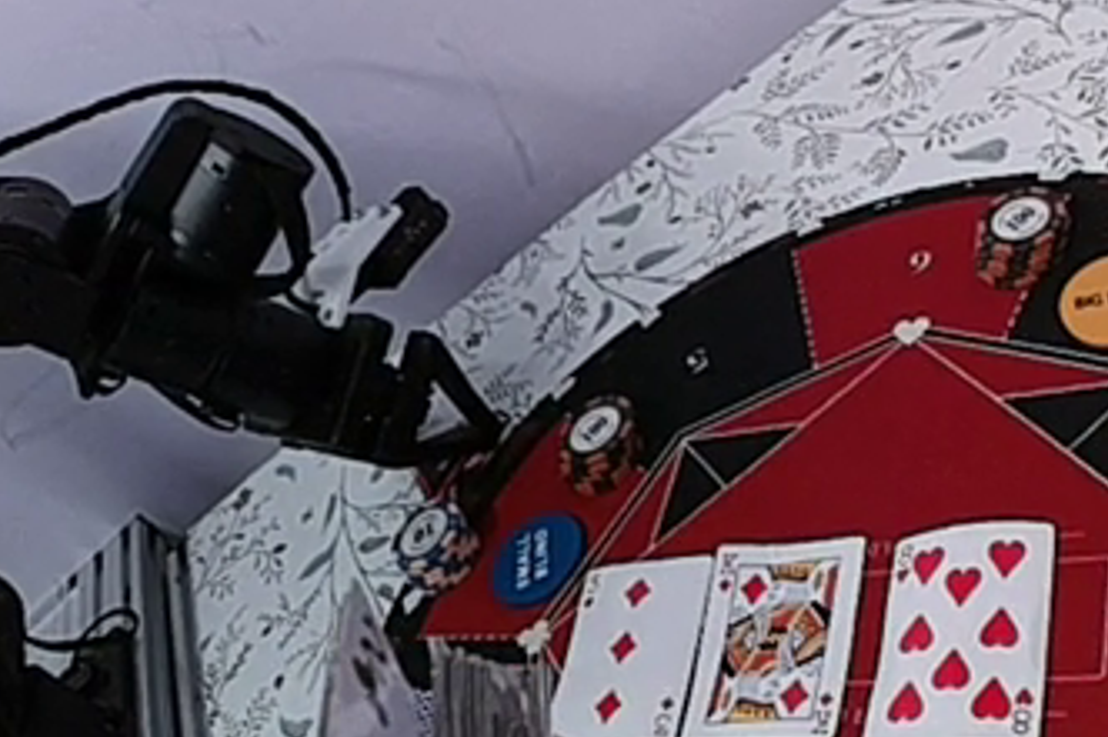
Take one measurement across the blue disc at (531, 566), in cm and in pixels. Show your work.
Real span ≈ 4.9 cm
Edges: (499, 599), (577, 521)
Apparent span = sqrt((577 - 499)^2 + (599 - 521)^2) = 110 px
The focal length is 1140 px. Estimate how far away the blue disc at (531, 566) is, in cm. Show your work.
Distance from the camera = focal length * real span / apparent span = 1140 * 4.9 / 110 = 50.8 cm
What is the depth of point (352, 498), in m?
0.643
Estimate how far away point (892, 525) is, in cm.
40.6
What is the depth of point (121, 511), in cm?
80.2
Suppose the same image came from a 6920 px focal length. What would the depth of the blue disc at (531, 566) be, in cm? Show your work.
Distance from the camera = focal length * real span / apparent span = 6920 * 4.9 / 110 = 308.3 cm
